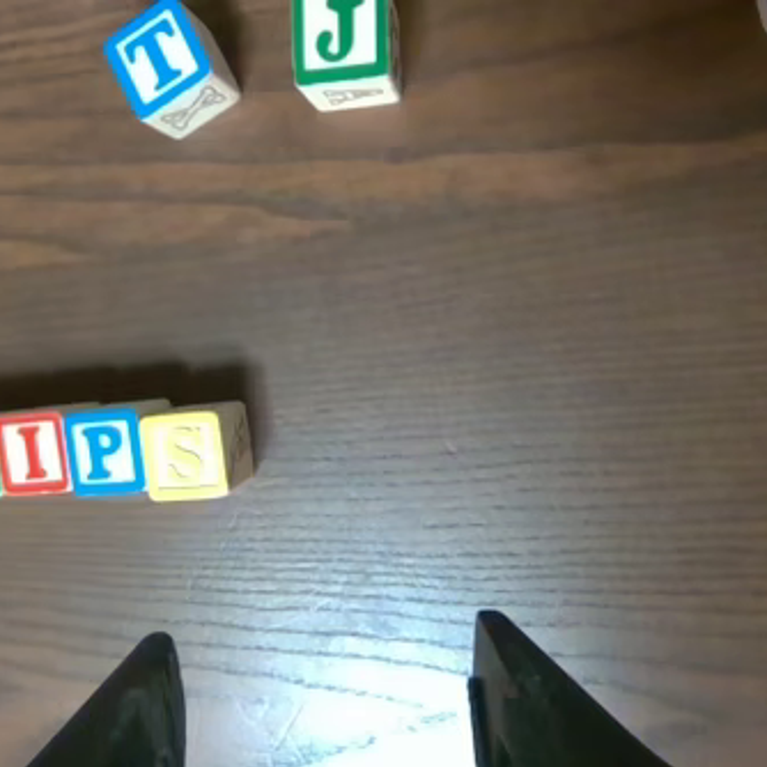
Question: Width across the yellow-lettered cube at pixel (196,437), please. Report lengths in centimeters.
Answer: Looks like 3.8 centimeters.

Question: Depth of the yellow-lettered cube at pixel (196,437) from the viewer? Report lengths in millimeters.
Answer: 257 millimeters or so.

